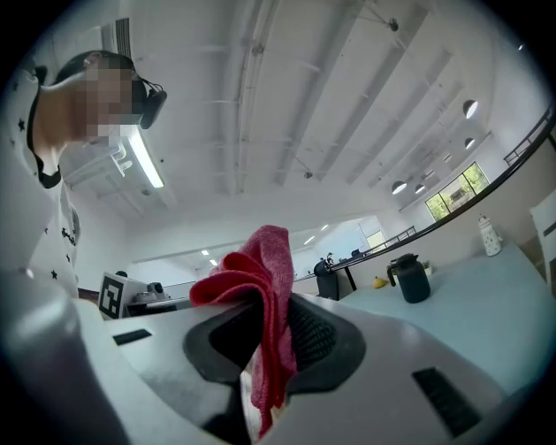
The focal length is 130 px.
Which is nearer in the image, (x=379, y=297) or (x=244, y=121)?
(x=379, y=297)

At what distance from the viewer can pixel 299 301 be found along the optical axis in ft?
0.28

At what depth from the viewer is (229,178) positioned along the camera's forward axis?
2.66 m

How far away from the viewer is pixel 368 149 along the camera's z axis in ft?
11.26

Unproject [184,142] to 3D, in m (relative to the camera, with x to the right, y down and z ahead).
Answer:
(-1.571, -1.342, 1.769)

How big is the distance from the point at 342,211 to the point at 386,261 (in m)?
3.48

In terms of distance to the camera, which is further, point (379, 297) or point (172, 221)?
point (172, 221)

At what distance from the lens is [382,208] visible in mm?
4771

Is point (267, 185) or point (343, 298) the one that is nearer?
point (343, 298)

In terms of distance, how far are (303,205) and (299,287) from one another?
220.9 cm

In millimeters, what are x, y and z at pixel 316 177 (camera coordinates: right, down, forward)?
(1218, -1452, 4052)

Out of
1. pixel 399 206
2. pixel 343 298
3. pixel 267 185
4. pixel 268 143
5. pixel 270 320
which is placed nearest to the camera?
pixel 270 320

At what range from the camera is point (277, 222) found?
3239mm

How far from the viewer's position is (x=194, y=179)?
2464mm

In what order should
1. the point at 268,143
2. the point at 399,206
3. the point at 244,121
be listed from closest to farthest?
the point at 244,121, the point at 268,143, the point at 399,206

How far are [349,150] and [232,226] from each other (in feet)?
12.66

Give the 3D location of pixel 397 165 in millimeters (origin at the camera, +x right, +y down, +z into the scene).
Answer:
(4567, -2196, 3843)

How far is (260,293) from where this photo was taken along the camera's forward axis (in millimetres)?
88

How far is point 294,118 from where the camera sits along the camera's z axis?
2.22 meters

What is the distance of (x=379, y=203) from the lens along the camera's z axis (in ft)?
15.85

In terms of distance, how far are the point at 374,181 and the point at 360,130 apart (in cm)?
254.4

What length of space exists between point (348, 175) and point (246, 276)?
213.86 inches

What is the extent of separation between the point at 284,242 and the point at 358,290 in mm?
1308
